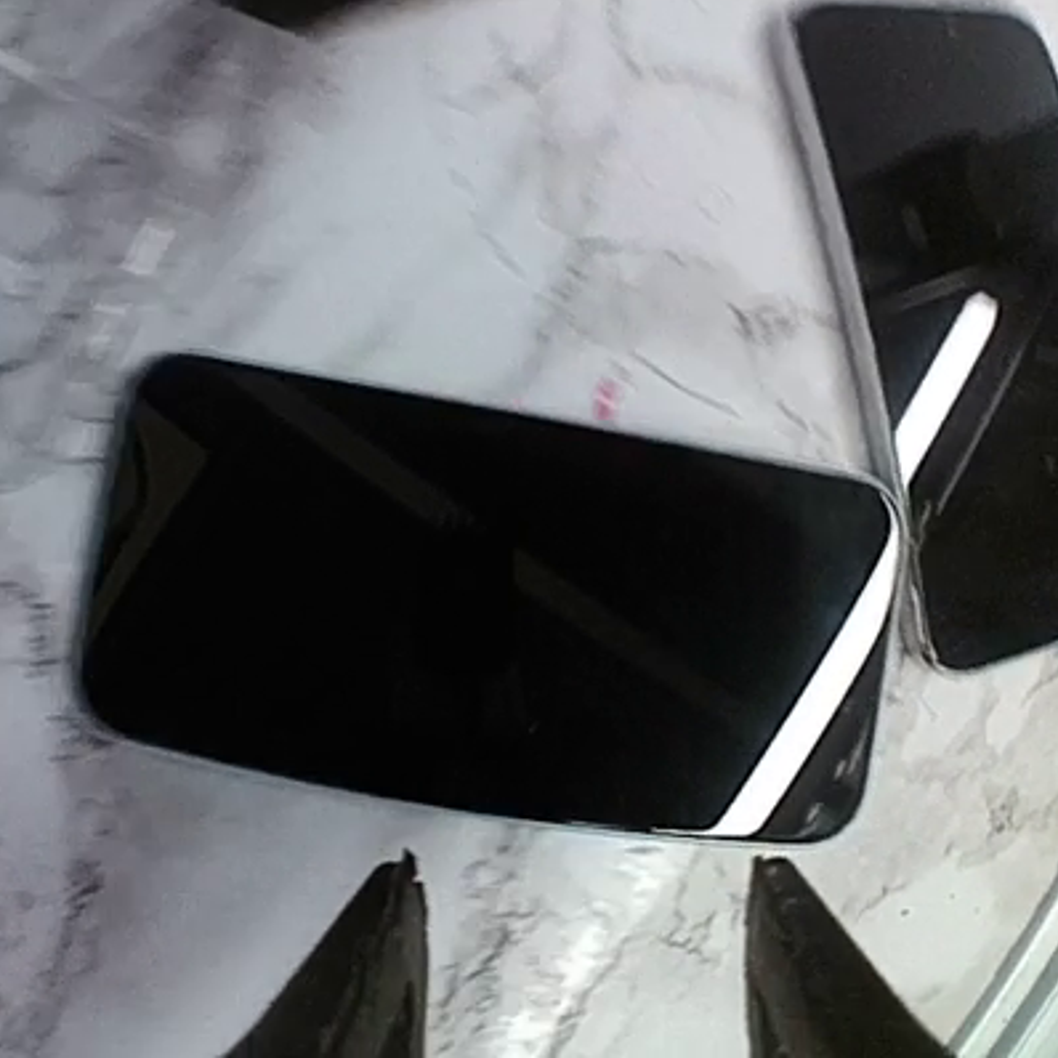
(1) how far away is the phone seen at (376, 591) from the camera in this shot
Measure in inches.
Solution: 5.8 in
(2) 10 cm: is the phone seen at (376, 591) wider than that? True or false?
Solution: False
